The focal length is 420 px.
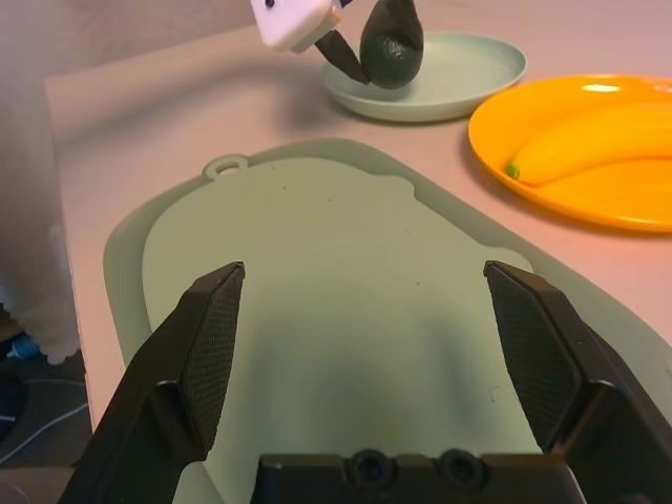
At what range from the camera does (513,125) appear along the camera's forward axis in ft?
1.047

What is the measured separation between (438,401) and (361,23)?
0.550 meters

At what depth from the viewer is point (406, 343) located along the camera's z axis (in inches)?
7.61

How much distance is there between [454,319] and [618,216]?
4.39 inches

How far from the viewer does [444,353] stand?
0.187 m

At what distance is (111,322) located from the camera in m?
0.225

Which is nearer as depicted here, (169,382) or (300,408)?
(169,382)

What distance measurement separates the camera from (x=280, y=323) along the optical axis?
0.211 metres

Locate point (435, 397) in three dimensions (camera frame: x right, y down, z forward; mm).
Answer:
(44, 61, 173)

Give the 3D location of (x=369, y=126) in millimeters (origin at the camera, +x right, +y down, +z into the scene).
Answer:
(33, -107, 355)

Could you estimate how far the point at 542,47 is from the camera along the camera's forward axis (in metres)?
0.439

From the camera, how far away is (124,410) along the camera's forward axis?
72 mm

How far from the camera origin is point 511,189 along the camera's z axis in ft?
0.857

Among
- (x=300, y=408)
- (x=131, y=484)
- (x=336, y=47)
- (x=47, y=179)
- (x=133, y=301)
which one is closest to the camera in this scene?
(x=131, y=484)

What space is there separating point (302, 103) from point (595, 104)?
0.834ft

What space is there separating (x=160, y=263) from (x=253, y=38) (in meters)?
0.451

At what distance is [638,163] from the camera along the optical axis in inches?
10.67

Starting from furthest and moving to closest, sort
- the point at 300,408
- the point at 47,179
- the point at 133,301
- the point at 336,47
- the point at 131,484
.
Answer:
the point at 47,179
the point at 336,47
the point at 133,301
the point at 300,408
the point at 131,484

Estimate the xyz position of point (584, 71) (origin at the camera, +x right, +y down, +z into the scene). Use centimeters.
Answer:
(23.9, -16.8, 38.5)

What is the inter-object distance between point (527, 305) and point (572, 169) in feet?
0.684

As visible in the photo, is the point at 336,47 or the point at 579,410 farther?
the point at 336,47

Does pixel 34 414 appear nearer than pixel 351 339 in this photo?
No

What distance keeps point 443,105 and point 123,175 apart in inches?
10.63
